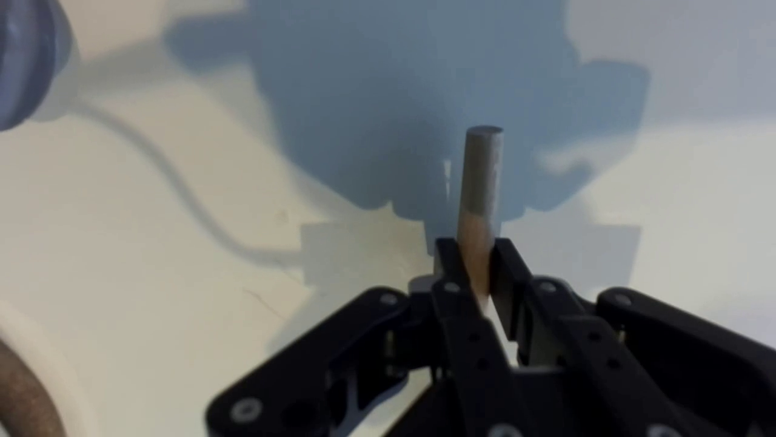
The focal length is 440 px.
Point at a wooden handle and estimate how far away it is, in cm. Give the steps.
Position in the image: (479, 206)
Opposite edges: (458, 216), (494, 219)
Apparent size = √((494 - 458)² + (219 - 216)²) = 36 px
Real size ≈ 1.2 cm
Distance = focal length · real size / apparent size = 440 · 1.2 / 36 = 14.7 cm
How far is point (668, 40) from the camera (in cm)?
15.2
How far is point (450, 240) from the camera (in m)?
0.164
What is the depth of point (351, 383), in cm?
10.4
